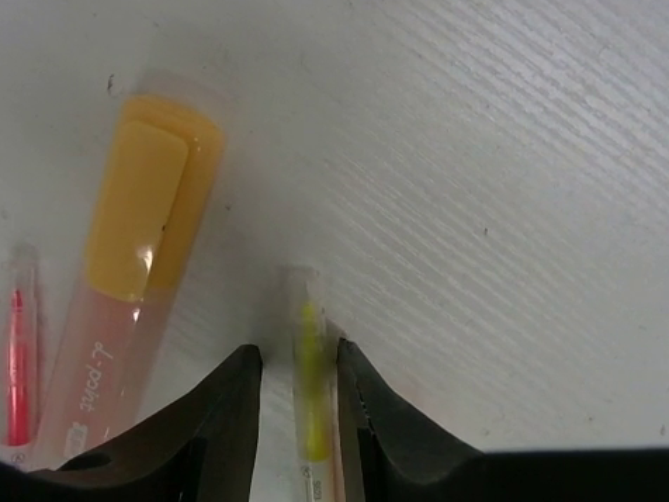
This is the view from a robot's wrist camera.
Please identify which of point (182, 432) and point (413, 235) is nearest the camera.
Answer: point (182, 432)
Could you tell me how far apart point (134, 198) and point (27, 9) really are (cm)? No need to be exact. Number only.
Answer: 5
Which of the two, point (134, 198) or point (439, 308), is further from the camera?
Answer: point (439, 308)
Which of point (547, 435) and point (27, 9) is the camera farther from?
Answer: point (547, 435)
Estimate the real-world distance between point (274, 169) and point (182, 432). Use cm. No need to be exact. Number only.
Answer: 7
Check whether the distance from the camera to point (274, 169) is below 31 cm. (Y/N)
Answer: Y
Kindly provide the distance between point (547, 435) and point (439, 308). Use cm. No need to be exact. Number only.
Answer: 5
